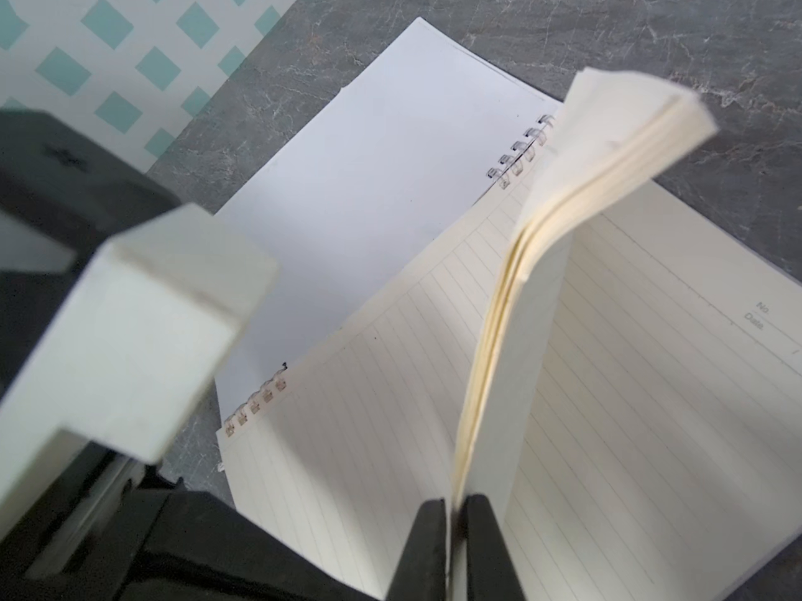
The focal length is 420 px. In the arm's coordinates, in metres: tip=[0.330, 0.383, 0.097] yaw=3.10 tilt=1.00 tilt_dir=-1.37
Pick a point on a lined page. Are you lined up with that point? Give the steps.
Lined page: pixel (722, 403)
Where the gripper would land if lowered straight down: (526, 536)
Offset right in the image ≈ 0.076 m
Offset up in the image ≈ 0.040 m
Image right, in the arm's axes = (cos(yaw), sin(yaw)) = (cos(3.10), sin(3.10)) = (-0.999, 0.042)
Image up, in the arm's axes = (-sin(yaw), cos(yaw)) = (-0.042, -0.999)
Move = offset right × image right + offset up × image up = 0.076 × (-0.999, 0.042) + 0.040 × (-0.042, -0.999) = (-0.078, -0.037) m
New position = tip + move = (0.330, 0.383) + (-0.078, -0.037) = (0.252, 0.346) m
Length of the move = √((-0.078)² + (-0.037)²) = 0.086 m
Lined up (within 0.02 m)? 0.086 ≥ 0.02, so no
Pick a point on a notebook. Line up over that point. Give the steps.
Notebook: pixel (590, 367)
Where the gripper would land if lowered straight down: (526, 536)
Offset right in the image ≈ 0.032 m
Offset up in the image ≈ 0.058 m
Image right, in the arm's axes = (cos(yaw), sin(yaw)) = (cos(3.10), sin(3.10)) = (-0.999, 0.042)
Image up, in the arm's axes = (-sin(yaw), cos(yaw)) = (-0.042, -0.999)
Move = offset right × image right + offset up × image up = 0.032 × (-0.999, 0.042) + 0.058 × (-0.042, -0.999) = (-0.034, -0.057) m
New position = tip + move = (0.330, 0.383) + (-0.034, -0.057) = (0.296, 0.326) m
Length of the move = √((-0.034)² + (-0.057)²) = 0.066 m
Lined up before moving (within 0.02 m)? 0.066 ≥ 0.02, so no
